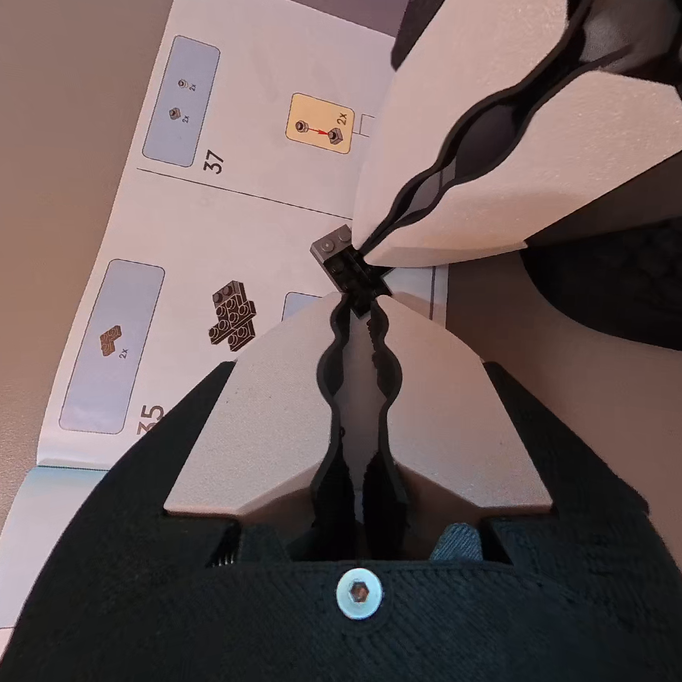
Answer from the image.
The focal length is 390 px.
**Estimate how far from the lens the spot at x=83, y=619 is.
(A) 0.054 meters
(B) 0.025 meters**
(A) 0.054 meters

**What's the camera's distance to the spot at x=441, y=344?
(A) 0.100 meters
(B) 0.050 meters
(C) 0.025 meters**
(A) 0.100 meters

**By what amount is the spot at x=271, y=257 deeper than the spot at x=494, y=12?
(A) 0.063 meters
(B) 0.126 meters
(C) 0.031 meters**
(A) 0.063 meters

